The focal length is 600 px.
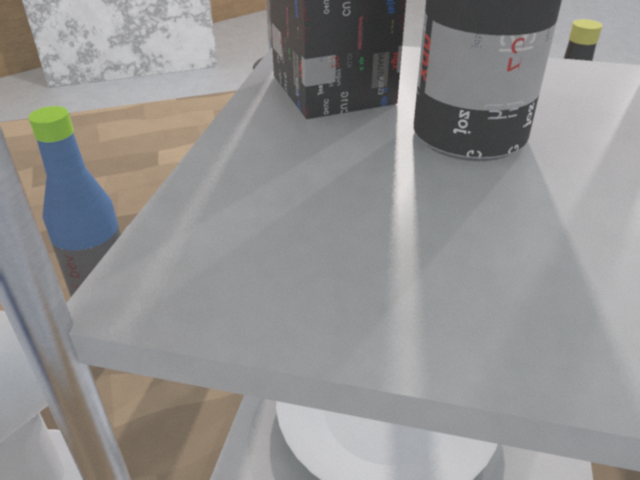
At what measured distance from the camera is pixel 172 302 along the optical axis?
24.3 cm

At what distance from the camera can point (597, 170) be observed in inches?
12.67

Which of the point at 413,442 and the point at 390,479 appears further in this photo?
the point at 413,442

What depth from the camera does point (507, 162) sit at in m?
0.328

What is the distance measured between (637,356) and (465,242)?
8.4 cm

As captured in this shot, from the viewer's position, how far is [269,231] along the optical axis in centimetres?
28.0

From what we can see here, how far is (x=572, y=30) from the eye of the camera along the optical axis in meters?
0.647

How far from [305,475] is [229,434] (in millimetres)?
73

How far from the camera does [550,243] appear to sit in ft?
0.894

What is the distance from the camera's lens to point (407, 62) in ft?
1.444

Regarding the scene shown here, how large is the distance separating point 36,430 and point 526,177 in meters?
0.351

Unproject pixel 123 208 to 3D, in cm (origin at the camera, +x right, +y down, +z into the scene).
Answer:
(-25.4, -4.1, 77.7)

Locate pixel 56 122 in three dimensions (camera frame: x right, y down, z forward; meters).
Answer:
(-0.207, -0.093, 0.471)

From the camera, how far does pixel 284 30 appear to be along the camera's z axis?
37.1cm

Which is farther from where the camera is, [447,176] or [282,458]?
[282,458]

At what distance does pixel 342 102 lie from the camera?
369 millimetres

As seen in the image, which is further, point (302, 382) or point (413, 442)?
point (413, 442)

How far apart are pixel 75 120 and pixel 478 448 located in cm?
80.7

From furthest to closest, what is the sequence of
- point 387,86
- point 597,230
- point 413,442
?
point 413,442, point 387,86, point 597,230

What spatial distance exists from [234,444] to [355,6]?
0.344 metres

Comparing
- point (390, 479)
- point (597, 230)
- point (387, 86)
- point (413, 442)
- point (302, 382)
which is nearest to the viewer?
point (302, 382)

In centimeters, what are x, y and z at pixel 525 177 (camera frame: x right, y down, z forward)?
(10.8, -3.3, 31.6)

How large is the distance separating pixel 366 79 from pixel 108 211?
28.2cm
